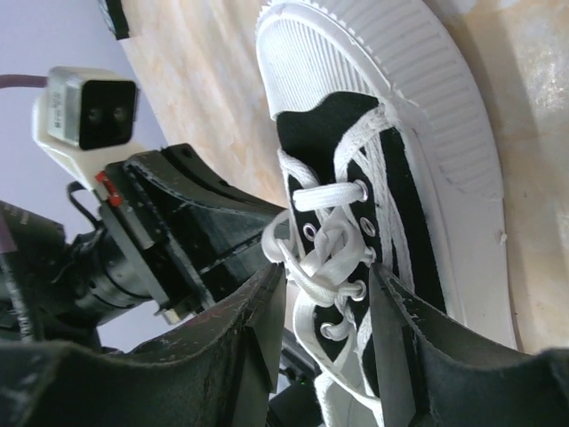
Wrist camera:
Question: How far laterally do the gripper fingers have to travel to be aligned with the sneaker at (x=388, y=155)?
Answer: Approximately 0.02 metres right.

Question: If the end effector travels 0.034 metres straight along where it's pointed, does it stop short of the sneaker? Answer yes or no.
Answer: No

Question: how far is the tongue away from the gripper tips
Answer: 0.06 metres from the fingertips.

